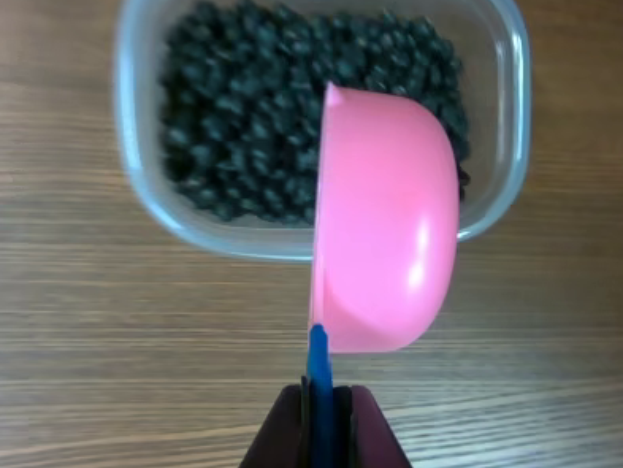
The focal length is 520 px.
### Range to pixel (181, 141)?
around 193 millimetres

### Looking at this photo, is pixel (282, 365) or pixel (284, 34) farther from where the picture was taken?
pixel (282, 365)

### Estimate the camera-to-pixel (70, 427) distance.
around 251 millimetres

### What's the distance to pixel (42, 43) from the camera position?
around 233 millimetres

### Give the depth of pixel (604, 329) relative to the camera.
around 321 millimetres

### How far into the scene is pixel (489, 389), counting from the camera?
around 305 millimetres

